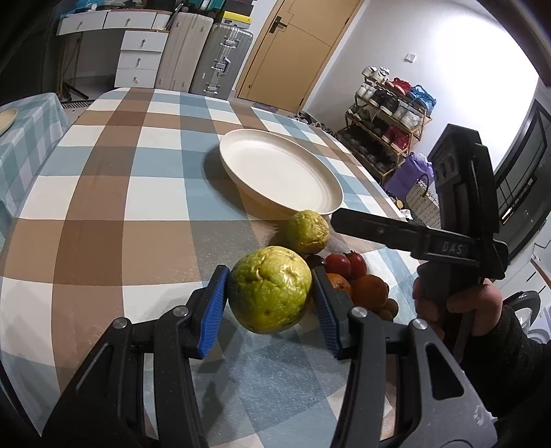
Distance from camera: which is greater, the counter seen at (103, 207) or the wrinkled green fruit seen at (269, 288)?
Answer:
The counter
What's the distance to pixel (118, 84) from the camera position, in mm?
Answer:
1270 millimeters
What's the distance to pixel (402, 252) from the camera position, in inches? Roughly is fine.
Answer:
15 inches
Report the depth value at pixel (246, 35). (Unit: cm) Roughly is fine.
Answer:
142 centimeters
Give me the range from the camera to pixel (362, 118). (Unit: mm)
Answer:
1838 millimeters
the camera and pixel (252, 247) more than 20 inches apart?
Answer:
No
